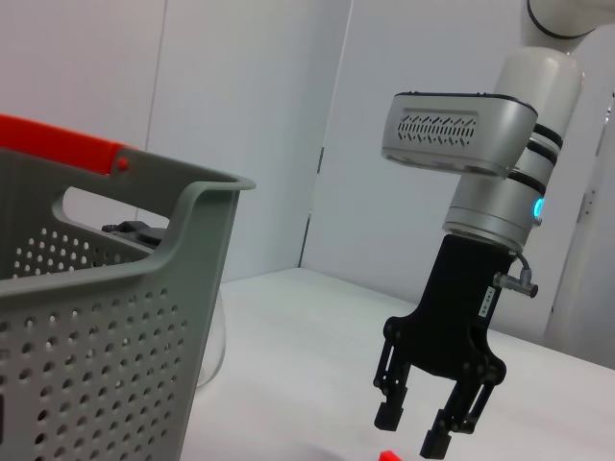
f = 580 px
1. What's the z-distance of the surface at x=312, y=400 from the camera?
A) 43 inches
B) 20 inches
B
2. How far is the surface at x=599, y=303 from where the picture was taken?
A) 32 inches
B) 13 inches
C) 52 inches
D) 20 inches
A
3. distance the surface at x=602, y=62 and the surface at x=599, y=303
A) 22 inches
B) 4 inches
C) 13 inches
D) 8 inches
C
4. Which one's nearer, the surface at x=88, y=64 or the surface at x=602, y=62?
A) the surface at x=602, y=62
B) the surface at x=88, y=64
B
5. In this image, which is closer: the surface at x=588, y=168 or the surface at x=563, y=72?
A) the surface at x=588, y=168
B) the surface at x=563, y=72
B
